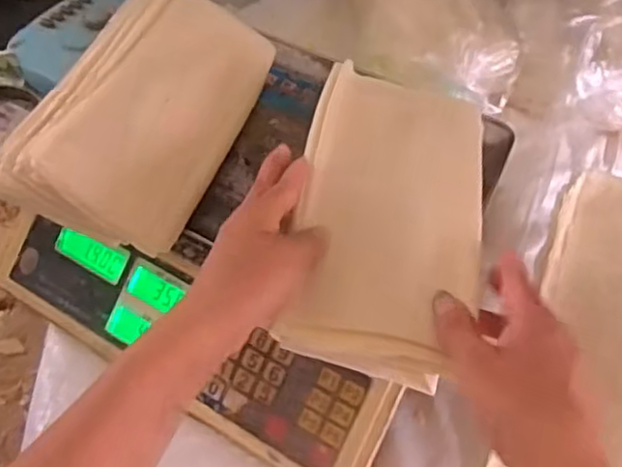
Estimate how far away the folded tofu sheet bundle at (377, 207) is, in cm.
46.5
